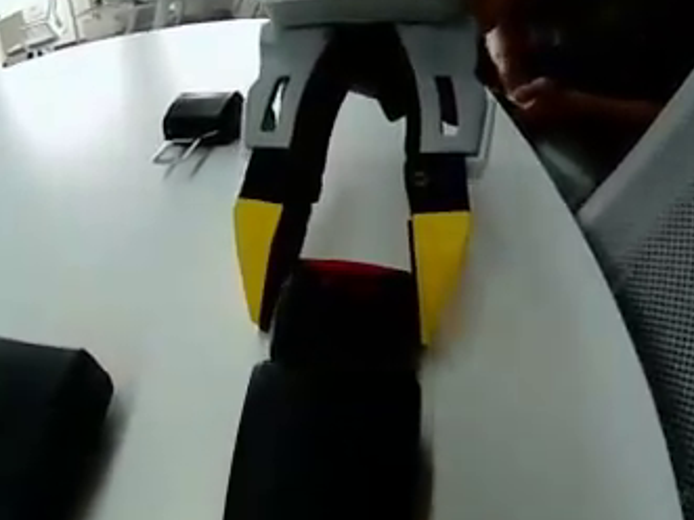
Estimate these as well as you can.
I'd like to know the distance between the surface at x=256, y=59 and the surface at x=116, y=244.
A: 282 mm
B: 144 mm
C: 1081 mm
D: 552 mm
A: 282 mm
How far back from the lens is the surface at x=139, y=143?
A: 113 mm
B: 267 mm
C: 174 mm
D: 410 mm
B: 267 mm
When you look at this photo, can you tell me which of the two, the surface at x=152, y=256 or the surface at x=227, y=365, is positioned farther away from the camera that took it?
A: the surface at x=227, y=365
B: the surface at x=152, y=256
B: the surface at x=152, y=256
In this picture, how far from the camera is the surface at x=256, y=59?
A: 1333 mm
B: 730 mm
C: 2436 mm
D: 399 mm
D: 399 mm
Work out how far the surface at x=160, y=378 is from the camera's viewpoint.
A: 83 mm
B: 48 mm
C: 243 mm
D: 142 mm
D: 142 mm
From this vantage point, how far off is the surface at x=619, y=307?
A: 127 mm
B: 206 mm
B: 206 mm
